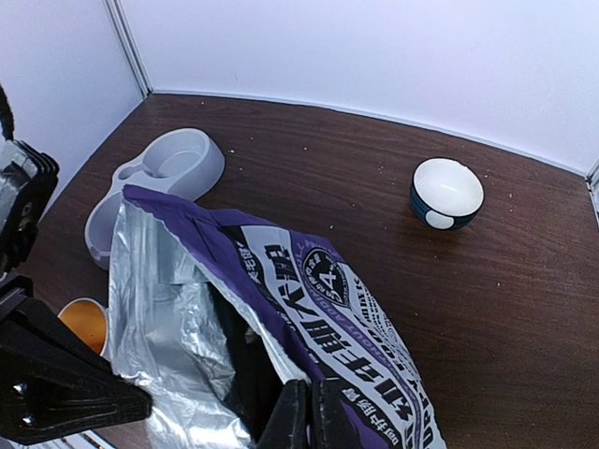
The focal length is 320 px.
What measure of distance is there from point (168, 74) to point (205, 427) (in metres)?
0.84

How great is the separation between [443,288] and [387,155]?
0.26 m

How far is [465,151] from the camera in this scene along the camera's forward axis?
55.7cm

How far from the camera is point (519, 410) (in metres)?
0.29

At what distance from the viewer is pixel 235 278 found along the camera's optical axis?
136 millimetres

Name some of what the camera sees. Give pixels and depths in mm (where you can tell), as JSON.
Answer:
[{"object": "grey double feeder", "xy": [157, 178]}, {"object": "small white-lined bowl", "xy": [446, 193], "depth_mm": 468}]

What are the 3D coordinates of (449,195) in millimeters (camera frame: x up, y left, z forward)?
(43, -230, 466)

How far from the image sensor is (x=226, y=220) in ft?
0.58

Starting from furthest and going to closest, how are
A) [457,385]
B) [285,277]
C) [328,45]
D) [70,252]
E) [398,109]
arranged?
[398,109]
[328,45]
[70,252]
[457,385]
[285,277]

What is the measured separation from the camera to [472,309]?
1.246ft

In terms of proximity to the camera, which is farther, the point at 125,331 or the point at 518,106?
the point at 518,106

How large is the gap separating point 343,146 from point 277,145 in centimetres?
12.2

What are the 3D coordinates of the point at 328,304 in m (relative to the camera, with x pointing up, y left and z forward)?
(-0.047, -0.014, 0.178)

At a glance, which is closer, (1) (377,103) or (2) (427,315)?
(2) (427,315)

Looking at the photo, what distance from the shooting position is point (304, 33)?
550 mm

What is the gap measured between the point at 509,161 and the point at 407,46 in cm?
30.2

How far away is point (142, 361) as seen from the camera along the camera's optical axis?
0.418 feet

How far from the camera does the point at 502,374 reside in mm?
322
